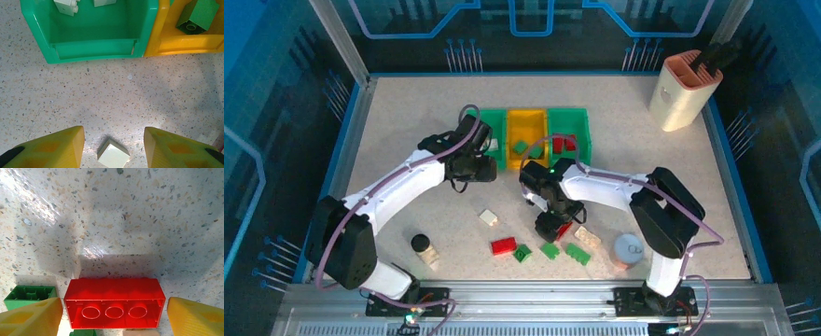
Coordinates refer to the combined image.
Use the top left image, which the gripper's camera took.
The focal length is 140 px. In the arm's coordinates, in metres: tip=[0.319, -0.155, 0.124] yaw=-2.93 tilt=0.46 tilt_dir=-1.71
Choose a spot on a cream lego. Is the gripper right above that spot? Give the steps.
Cream lego: pixel (112, 155)
Spot straight below the gripper: (101, 103)
Gap right in the image: about 0.015 m
Gap up in the image: about -0.074 m
Image right, in the arm's axes = (cos(yaw), sin(yaw)) = (cos(-2.93), sin(-2.93)) = (-0.978, -0.210)
Image up, in the arm's axes = (-sin(yaw), cos(yaw)) = (0.210, -0.978)
Move = gap right * image right + gap up * image up = 0.015 * (-0.978, -0.210) + (-0.074) * (0.210, -0.978) = (-0.030, 0.069) m
Target = tip + move = (0.319, -0.155) + (-0.030, 0.069) = (0.289, -0.086) m
Length of the move = sqrt((-0.030)^2 + 0.069^2) = 0.075 m
Lined up (within 0.02 m)? 0.075 >= 0.02, so no
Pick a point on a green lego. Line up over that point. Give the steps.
Green lego: pixel (197, 15)
Spot straight below the gripper: (101, 103)
Gap right in the image: about 0.125 m
Gap up in the image: about 0.120 m
Image right, in the arm's axes = (cos(yaw), sin(yaw)) = (cos(-2.93), sin(-2.93)) = (-0.978, -0.210)
Image up, in the arm's axes = (-sin(yaw), cos(yaw)) = (0.210, -0.978)
Move = gap right * image right + gap up * image up = 0.125 * (-0.978, -0.210) + 0.120 * (0.210, -0.978) = (-0.097, -0.144) m
Target = tip + move = (0.319, -0.155) + (-0.097, -0.144) = (0.222, -0.299) m
Length of the move = sqrt((-0.097)^2 + (-0.144)^2) = 0.174 m
Already lined up (within 0.02 m)? 0.174 >= 0.02, so no
